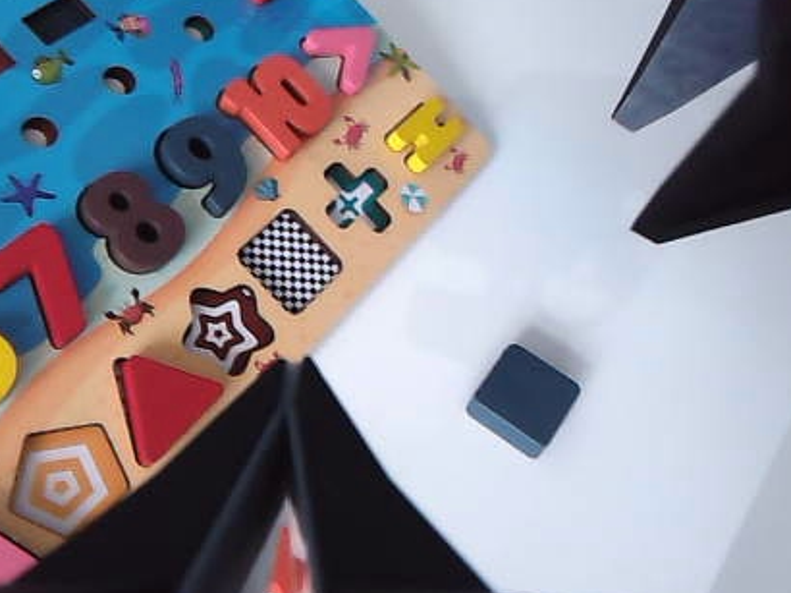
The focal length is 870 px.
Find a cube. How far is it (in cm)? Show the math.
Pixel: (521, 396)
Edges: (500, 436), (550, 361)
Size in the image = √((550 - 500)² + (436 - 361)²) = 90 px
True size ≈ 3.7 cm
Distance = focal length · true size / size in the image = 870 · 3.7 / 90 = 35.8 cm
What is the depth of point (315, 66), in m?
0.39
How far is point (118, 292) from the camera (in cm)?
32.0
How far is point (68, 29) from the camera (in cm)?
35.1
